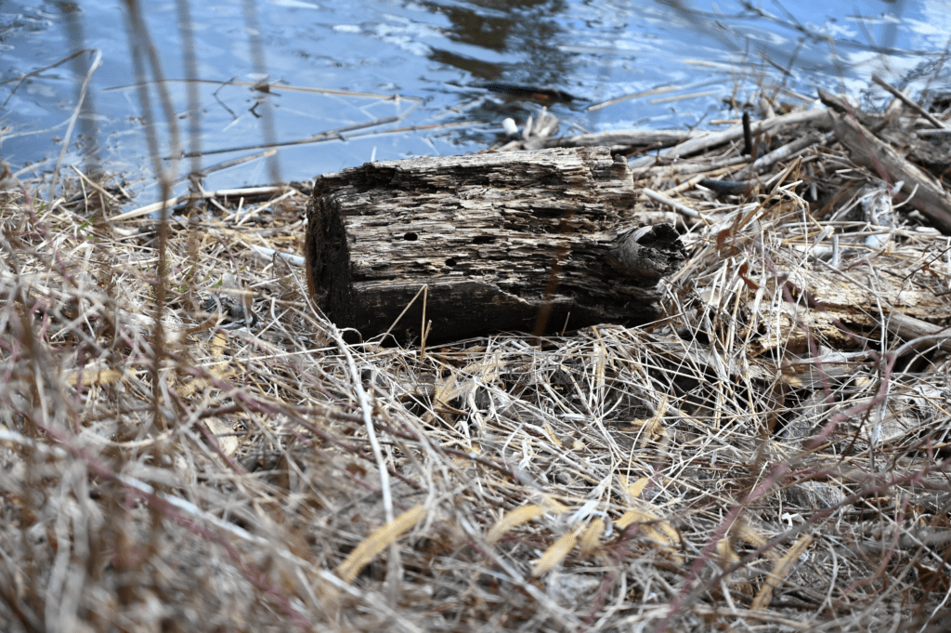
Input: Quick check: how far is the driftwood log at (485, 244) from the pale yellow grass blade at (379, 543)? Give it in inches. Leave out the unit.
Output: 22.4
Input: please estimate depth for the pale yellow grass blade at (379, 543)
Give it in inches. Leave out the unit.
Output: 28.6
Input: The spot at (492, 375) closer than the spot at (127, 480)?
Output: no
